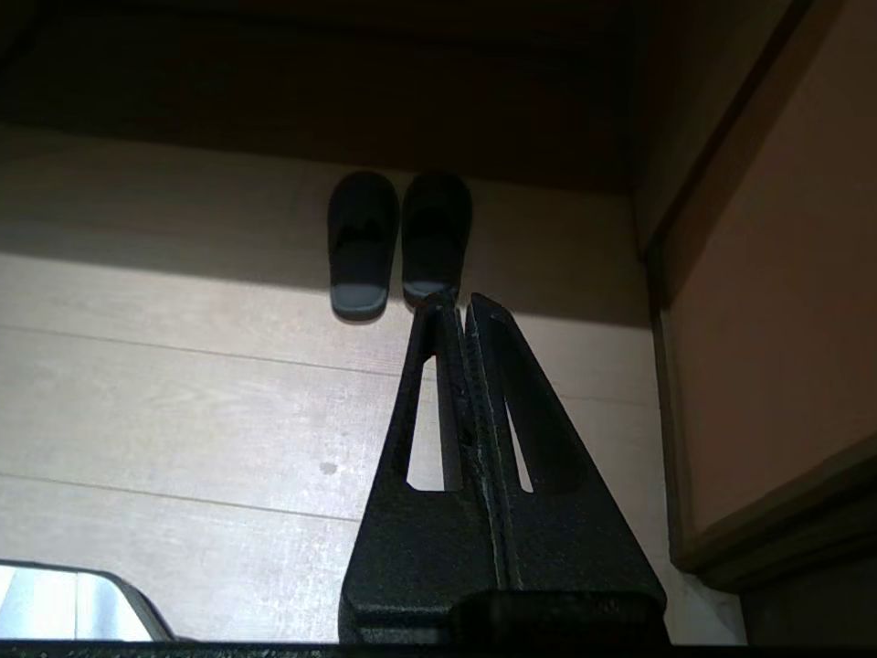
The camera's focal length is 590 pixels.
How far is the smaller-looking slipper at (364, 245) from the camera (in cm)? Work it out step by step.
True span ~ 9.8 cm
Edges: (328, 245), (394, 245)
Apparent span = 394 - 328 = 66 px
Depth = focal length * true span / apparent span = 590 * 9.8 / 66 = 87.6 cm
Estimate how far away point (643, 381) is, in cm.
80.6
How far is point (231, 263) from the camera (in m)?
0.876
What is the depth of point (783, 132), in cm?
58.9
